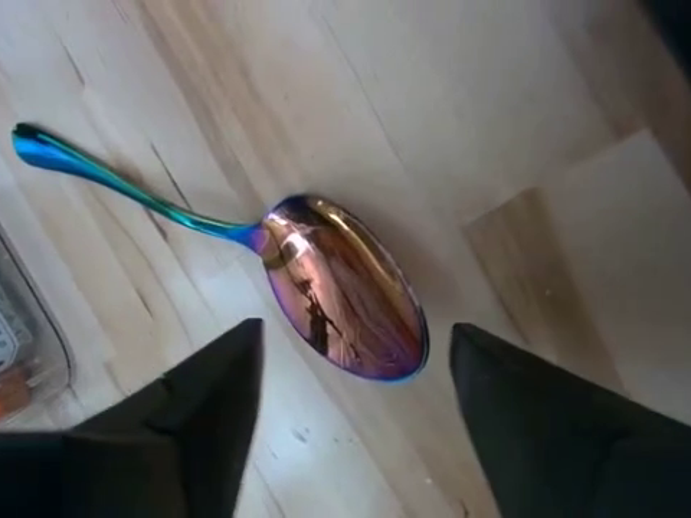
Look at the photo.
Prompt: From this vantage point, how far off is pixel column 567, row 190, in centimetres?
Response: roughly 9.9 cm

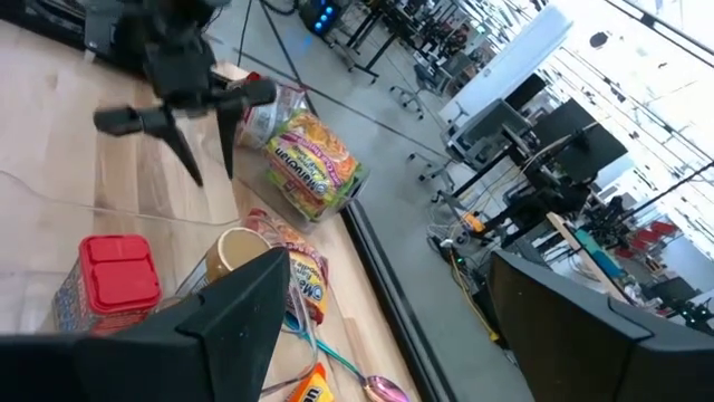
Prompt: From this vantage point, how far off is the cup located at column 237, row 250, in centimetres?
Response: roughly 32.8 cm

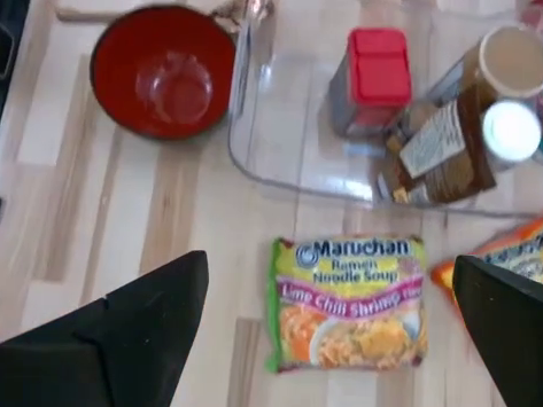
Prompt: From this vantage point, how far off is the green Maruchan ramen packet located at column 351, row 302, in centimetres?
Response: roughly 30.0 cm

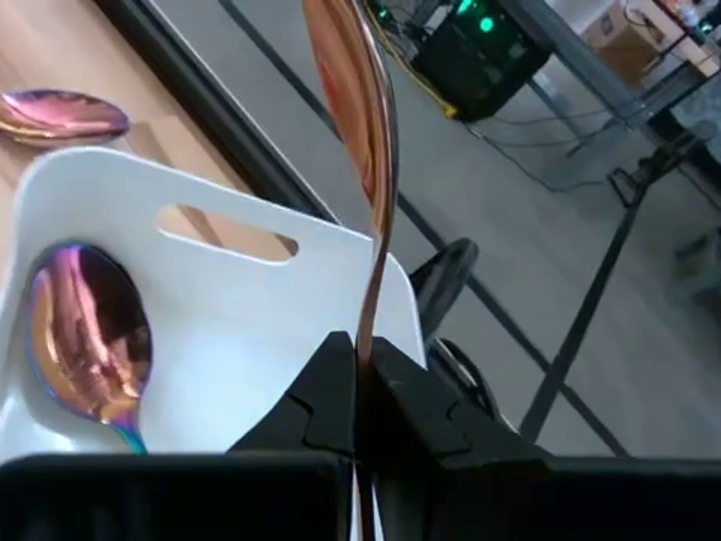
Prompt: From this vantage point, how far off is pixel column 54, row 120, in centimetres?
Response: roughly 21.6 cm

